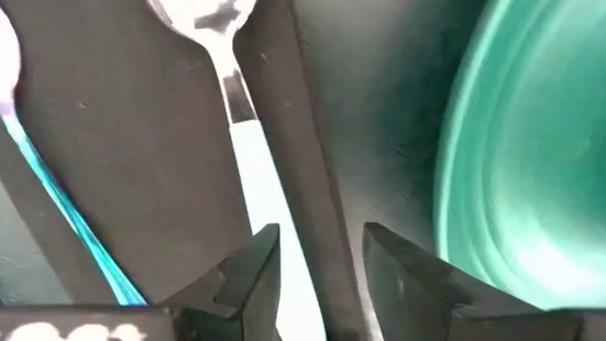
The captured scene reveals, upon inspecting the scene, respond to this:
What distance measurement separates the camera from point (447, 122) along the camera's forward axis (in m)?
0.13

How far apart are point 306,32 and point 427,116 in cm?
5.5

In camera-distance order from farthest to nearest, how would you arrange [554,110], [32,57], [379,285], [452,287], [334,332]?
1. [334,332]
2. [554,110]
3. [32,57]
4. [379,285]
5. [452,287]

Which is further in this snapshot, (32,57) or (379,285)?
(32,57)

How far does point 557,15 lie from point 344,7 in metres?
0.07

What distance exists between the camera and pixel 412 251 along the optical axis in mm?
84

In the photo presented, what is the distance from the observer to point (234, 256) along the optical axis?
7.9 centimetres

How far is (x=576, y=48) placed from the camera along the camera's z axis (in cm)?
13.0

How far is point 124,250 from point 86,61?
7.5 centimetres

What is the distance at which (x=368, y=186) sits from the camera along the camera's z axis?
0.15m

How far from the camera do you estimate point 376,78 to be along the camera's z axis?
0.431 feet

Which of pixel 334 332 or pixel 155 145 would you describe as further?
pixel 334 332

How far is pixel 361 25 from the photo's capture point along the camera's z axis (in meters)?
0.12

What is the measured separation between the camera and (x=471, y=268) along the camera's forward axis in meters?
0.15

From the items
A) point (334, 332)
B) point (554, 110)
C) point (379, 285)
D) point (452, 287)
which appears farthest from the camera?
point (334, 332)

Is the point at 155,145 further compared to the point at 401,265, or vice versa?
the point at 155,145

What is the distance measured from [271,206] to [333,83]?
52 millimetres

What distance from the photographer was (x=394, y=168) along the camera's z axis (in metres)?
0.14

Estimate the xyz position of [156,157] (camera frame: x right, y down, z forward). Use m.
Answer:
(-0.055, -0.005, 0.133)

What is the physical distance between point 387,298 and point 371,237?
1.6 cm

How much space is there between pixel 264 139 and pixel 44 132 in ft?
0.26

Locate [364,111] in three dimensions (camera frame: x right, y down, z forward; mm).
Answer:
(23, -22, 135)

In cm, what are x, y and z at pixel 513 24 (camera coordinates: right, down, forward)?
(6.9, -4.8, 12.0)
